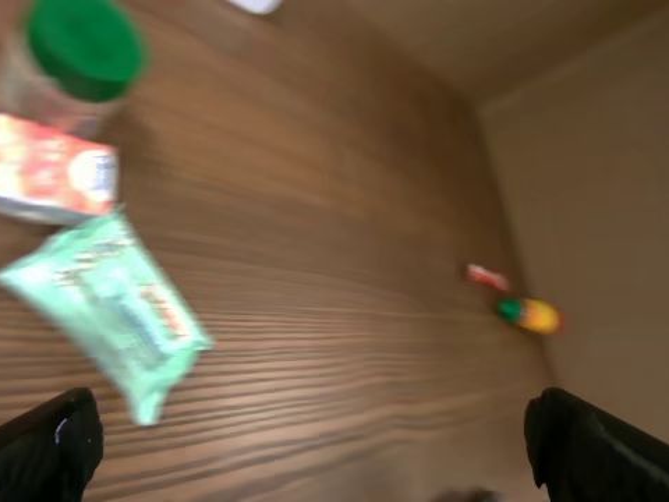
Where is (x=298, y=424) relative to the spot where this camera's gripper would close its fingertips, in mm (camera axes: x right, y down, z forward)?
(-27, 115, 292)

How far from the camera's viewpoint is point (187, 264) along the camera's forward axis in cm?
35.6

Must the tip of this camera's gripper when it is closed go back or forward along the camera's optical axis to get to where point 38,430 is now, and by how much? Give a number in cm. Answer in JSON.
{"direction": "back", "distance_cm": 2.2}

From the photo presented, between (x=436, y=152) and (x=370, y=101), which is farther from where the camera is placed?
(x=436, y=152)

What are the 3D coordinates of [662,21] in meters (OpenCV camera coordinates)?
(0.600, -0.420, 0.840)

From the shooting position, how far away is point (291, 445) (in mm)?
375

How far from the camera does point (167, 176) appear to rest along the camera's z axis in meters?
0.369

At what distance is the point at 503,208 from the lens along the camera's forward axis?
96.5 centimetres

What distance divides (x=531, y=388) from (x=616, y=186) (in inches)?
16.55

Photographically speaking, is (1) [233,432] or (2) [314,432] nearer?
(1) [233,432]

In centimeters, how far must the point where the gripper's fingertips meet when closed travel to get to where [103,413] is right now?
24.0

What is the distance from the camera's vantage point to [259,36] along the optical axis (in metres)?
0.524

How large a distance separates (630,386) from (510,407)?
287 millimetres

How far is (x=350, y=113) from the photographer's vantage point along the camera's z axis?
62.0 centimetres

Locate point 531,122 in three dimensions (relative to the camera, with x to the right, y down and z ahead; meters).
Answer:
(0.427, -0.280, 0.992)

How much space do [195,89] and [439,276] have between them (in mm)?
413

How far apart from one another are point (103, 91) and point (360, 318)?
0.330m

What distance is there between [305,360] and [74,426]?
341 millimetres

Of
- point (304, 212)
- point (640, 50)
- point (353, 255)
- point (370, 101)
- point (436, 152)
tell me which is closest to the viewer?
point (304, 212)

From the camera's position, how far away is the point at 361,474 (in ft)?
1.382

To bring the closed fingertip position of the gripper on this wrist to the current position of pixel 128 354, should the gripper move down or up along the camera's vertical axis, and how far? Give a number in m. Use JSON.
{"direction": "down", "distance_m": 0.029}

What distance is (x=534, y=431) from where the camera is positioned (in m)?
0.098

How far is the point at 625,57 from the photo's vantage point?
0.879 meters

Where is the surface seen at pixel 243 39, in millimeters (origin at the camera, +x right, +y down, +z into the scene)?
(-102, -236, 501)

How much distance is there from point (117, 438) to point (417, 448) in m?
0.329

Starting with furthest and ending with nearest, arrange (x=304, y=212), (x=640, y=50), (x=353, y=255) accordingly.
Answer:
(x=640, y=50) > (x=353, y=255) > (x=304, y=212)
